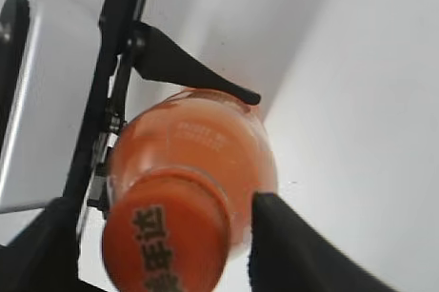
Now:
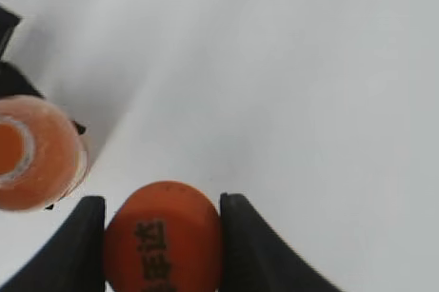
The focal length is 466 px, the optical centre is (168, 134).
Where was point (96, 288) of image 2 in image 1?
on the gripper
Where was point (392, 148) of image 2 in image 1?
out of view
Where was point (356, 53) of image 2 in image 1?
out of view
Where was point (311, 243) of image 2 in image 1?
out of view
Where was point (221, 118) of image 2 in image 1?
out of view
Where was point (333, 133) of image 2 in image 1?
out of view
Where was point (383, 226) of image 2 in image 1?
out of view
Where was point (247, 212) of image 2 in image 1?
on the gripper
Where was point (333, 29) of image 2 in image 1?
out of view
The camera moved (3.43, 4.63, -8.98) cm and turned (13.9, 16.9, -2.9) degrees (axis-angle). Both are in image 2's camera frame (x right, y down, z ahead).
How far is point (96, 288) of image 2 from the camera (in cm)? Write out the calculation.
Match in image 1: it moves with the camera, so can't triangulate
Depth by eye ~ 10.1 cm
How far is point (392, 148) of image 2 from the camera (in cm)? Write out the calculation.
Match in image 1: out of view, so can't triangulate
Depth by eye ~ 46.2 cm
